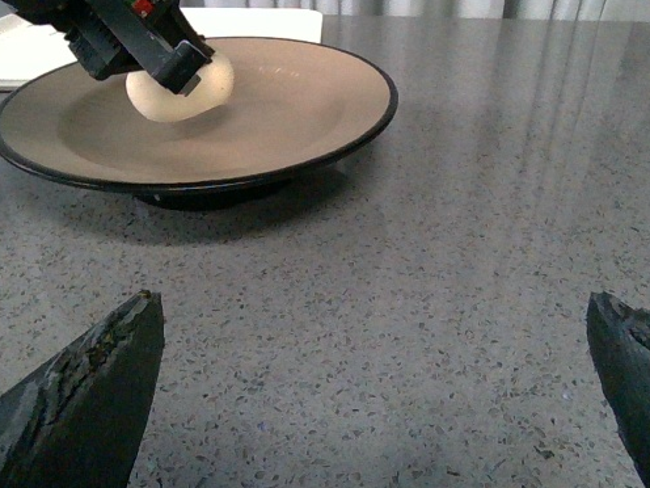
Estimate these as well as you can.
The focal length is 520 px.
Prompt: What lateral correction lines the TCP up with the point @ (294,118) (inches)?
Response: 1.0 in to the left

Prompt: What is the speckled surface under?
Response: A wide, dark-rimmed dish

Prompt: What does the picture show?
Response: A dark gripper is at a pale rounded object over a wide tan dish with a black rim, on a speckled grey surface.

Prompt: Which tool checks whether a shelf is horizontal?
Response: A spirit level

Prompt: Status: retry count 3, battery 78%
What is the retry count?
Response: 3

